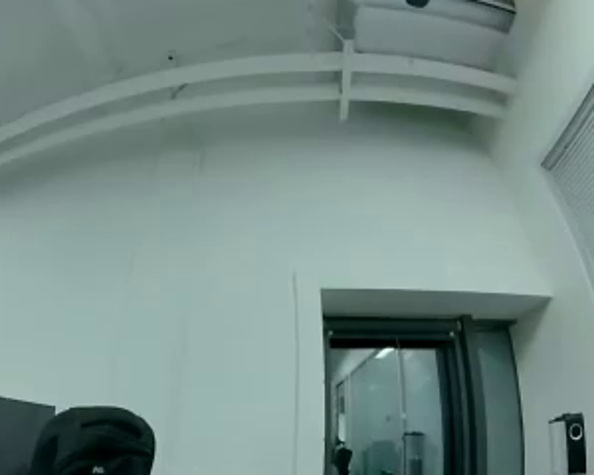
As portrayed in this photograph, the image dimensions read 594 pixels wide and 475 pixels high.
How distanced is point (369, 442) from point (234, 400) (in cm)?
76.5

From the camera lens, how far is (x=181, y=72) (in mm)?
1482

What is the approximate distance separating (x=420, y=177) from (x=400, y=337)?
34.65 inches

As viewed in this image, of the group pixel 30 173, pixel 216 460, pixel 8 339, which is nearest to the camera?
pixel 216 460

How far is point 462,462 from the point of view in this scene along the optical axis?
116.8 cm

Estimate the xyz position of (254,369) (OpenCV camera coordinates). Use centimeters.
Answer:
(-14.6, 49.9, 107.2)

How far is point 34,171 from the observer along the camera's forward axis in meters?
1.84

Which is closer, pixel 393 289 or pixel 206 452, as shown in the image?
pixel 206 452

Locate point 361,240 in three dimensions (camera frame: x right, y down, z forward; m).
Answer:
(0.296, 0.009, 1.471)

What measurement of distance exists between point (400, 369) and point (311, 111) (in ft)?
5.44

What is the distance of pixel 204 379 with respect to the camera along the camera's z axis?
1.03 meters

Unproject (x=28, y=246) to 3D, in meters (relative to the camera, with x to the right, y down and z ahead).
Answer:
(-1.604, -0.066, 1.396)

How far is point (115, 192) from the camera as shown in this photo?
163.8cm

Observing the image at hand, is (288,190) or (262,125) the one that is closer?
(288,190)

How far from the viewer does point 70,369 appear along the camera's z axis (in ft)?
3.21

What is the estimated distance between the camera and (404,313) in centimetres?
150.9

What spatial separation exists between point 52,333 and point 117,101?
4.632ft

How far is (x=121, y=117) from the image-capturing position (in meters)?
1.59

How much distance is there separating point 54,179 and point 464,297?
2.60 m

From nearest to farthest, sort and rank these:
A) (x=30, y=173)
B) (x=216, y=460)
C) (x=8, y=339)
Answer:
(x=216, y=460), (x=8, y=339), (x=30, y=173)

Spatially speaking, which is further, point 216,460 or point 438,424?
point 438,424

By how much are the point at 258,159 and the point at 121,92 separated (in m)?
0.84

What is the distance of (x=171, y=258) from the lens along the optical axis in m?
1.36
